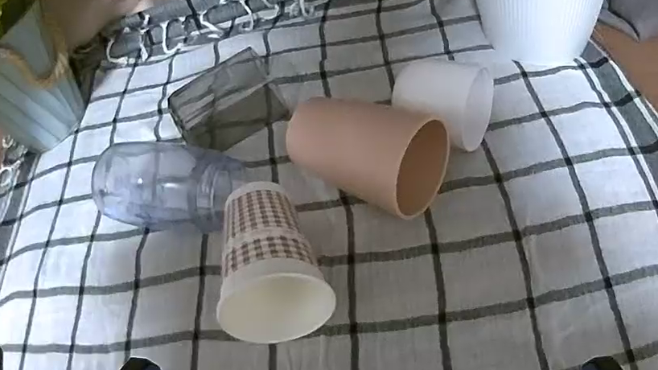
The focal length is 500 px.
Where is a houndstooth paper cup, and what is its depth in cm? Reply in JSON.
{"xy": [270, 266], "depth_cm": 28.1}
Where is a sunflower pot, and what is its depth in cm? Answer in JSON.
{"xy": [21, 85], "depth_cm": 41.8}
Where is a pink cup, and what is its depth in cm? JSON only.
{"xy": [371, 162], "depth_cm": 32.0}
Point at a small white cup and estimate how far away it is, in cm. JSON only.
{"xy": [447, 101], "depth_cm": 34.6}
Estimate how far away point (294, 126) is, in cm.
36.5
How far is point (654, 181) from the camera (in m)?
0.345
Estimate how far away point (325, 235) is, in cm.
36.9
